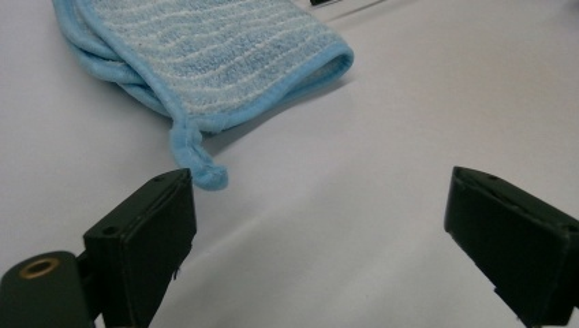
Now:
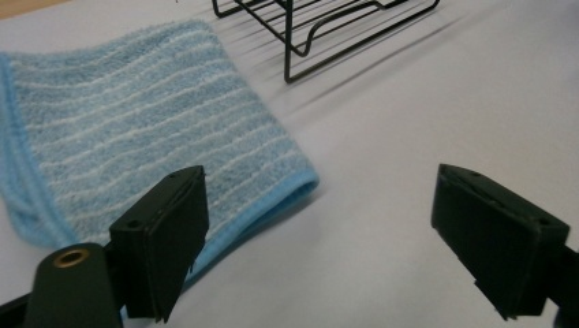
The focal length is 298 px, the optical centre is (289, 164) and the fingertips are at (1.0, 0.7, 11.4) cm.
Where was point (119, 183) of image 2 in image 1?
[178, 44]
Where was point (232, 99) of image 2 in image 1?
[271, 0]
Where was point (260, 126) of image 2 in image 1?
[298, 16]
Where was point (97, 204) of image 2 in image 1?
[160, 55]
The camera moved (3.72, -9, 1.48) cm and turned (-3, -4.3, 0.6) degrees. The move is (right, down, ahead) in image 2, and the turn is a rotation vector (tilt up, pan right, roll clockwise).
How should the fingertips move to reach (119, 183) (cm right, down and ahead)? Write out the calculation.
Match in image 1: (178, 44)
Lens distortion: small
Without the rotation = (178, 44) rotated by (3, 4.3, -0.6) degrees = (199, 30)
Parallax in y = 30 - 183 = -153 px
Pixels from centre = 30 - 164 = -134 px
Depth = (focal length * move down - pixels from centre * move ahead) / parallax = (298 * (-9) - (-134) * 1.48) / (-153) = (-2682 - (-198.32)) / (-153) = -2483.68 / (-153) = 16.2 cm
Right of the camera ≈ -9.4 cm
Down from the camera ≈ 1.1 cm
From the fingertips = (right, down, depth) - fingertips = (-9.4, 1.1, 16.2) - (1.0, 0.7, 11.4) = (-10.4, 0.4, 4.8) cm
If I closed now, would that point be between the fingertips? no
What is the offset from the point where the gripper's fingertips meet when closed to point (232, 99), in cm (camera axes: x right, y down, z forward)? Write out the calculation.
Match in image 1: (271, 0)
Lens distortion: small
Without the rotation = (271, 0) rotated by (3, 4.3, -0.6) degrees = (291, -21)
Parallax in y = -21 - 99 = -120 px
Pixels from centre = -21 - 164 = -185 px
Depth = (focal length * move down - pixels from centre * move ahead) / parallax = (298 * (-9) - (-185) * 1.48) / (-120) = (-2682 - (-273.8)) / (-120) = -2408.2 / (-120) = 20.1 cm
Right of the camera = (x - centre x) * depth / focal length = (232 - 289) * 20.1 / 298 = -3.8 cm
Down from the camera = (y - centre y) * depth / focal length = (99 - 164) * 20.1 / 298 = -4.4 cm
From the fingertips = (right, down, depth) - fingertips = (-3.8, -4.4, 20.1) - (1.0, 0.7, 11.4) = (-4.8, -5.1, 8.7) cm
If I closed now, would that point be between the fingertips? no
